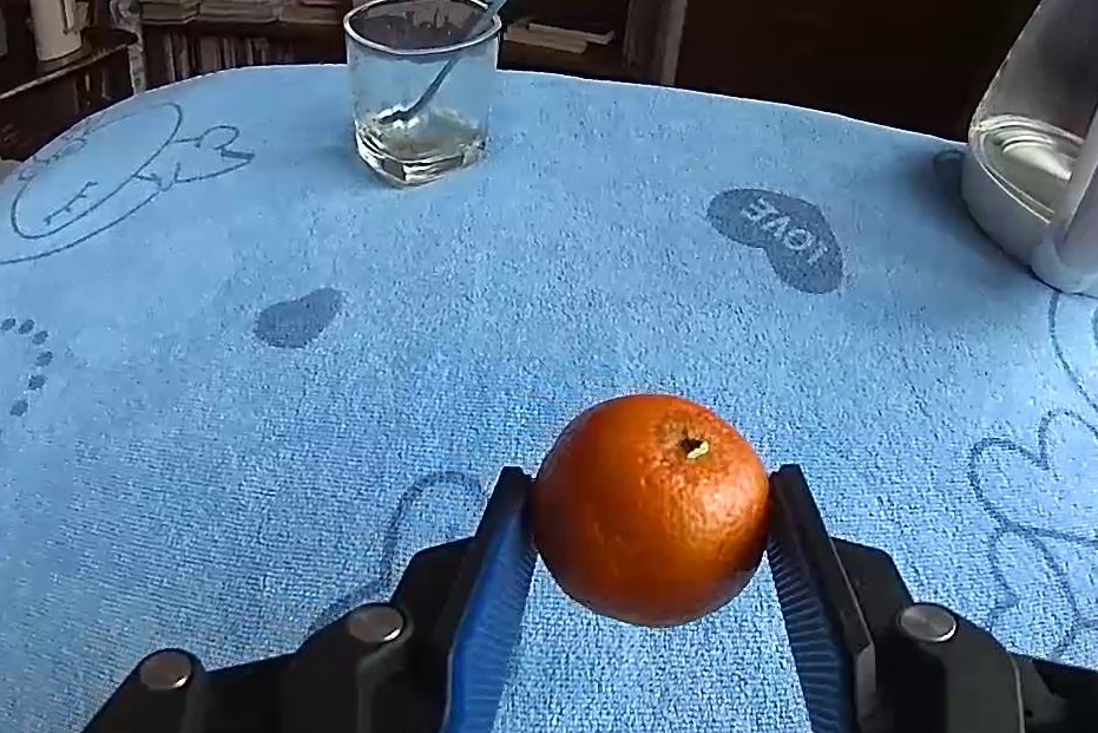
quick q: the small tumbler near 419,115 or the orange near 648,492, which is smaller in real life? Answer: orange
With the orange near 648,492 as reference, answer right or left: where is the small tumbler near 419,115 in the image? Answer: left
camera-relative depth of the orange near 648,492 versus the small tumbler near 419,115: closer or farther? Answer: closer
